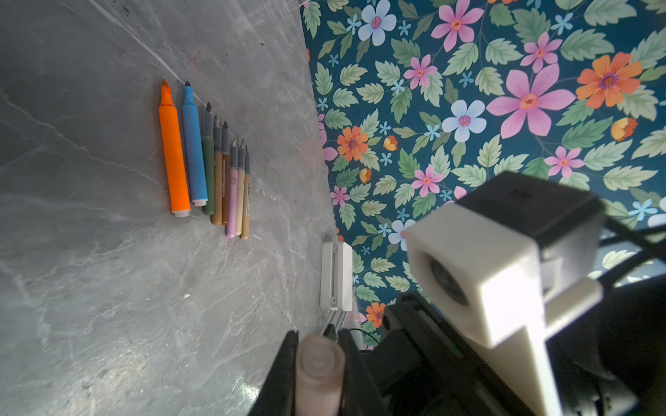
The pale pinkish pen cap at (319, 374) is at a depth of 0.069 meters.
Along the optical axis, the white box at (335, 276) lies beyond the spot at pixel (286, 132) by 0.080 meters.
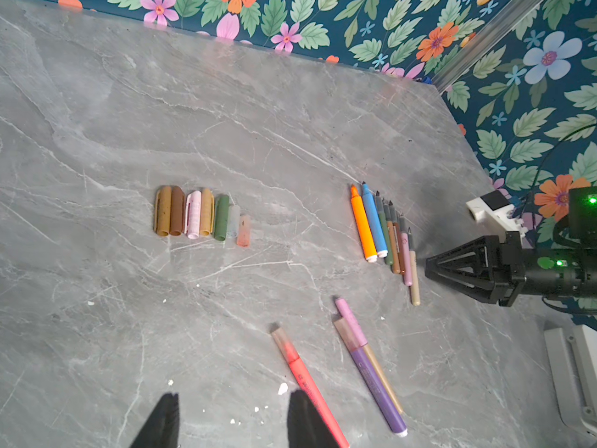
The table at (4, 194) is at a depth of 0.255 meters.
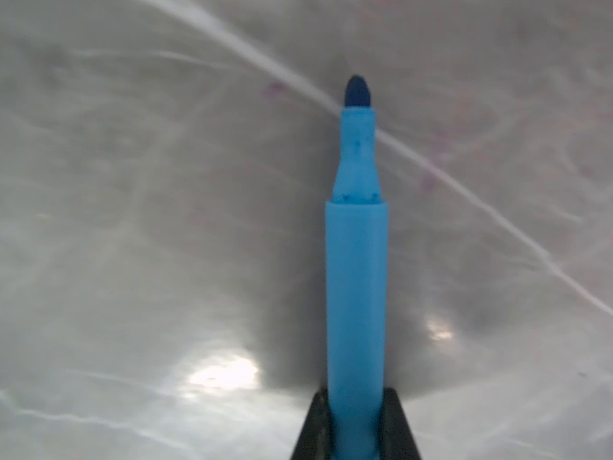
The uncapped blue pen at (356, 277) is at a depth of 0.071 meters.
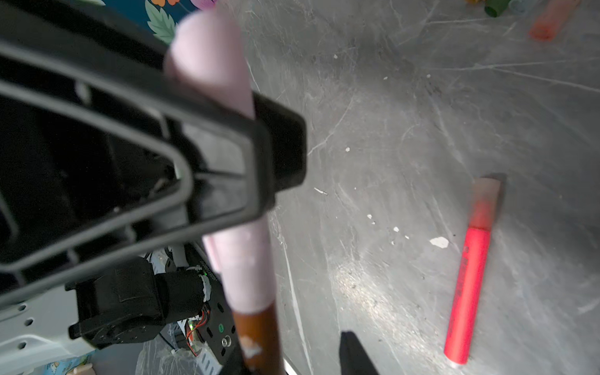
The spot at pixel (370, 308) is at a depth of 0.246 meters.
